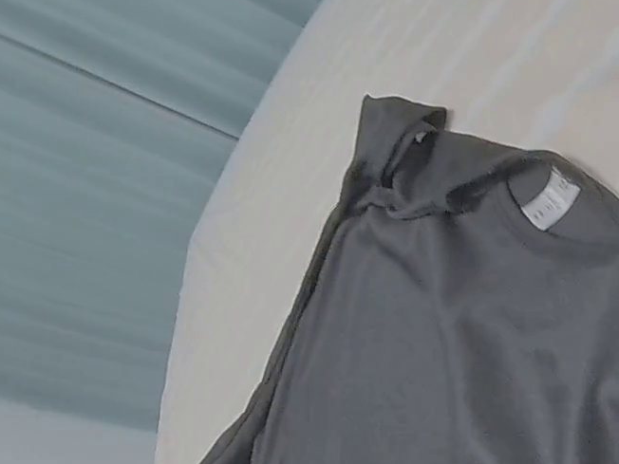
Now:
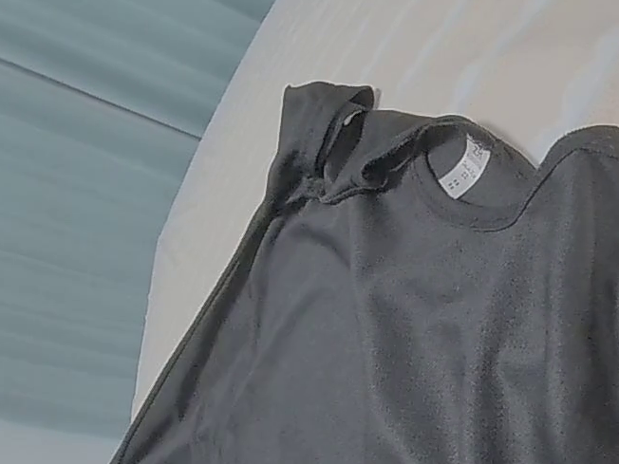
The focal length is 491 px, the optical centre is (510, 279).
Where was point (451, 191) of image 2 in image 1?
[536, 221]
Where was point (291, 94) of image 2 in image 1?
[369, 105]
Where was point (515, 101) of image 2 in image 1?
[602, 139]
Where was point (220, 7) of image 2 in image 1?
[258, 8]
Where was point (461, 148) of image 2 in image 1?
[545, 179]
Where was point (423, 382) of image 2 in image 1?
[515, 404]
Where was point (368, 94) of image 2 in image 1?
[442, 114]
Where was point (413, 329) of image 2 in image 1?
[503, 353]
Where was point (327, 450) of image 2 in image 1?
[401, 462]
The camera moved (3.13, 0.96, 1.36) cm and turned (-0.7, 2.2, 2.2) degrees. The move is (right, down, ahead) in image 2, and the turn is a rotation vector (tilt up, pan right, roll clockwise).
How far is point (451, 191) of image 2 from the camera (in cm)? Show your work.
Match in image 1: (536, 221)
Lens distortion: small
With the camera's turn undone = (536, 221) rotated by (0.7, -2.2, -2.2) degrees = (515, 214)
Shift in x = 515 - 451 = 64 px
Pixels from centre = 515 - 510 = 5 px
Depth = (focal length · move right - pixels from centre · move ahead) / shift = (491 · 3.13 - 5 · 1.36) / 64 = (1536.83 - 6.8) / 64 = 1530.03 / 64 = 23.9 cm
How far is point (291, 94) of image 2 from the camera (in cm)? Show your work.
Match in image 1: (369, 105)
Lens distortion: too large to triangulate
Estimated depth ≈ 34.0 cm
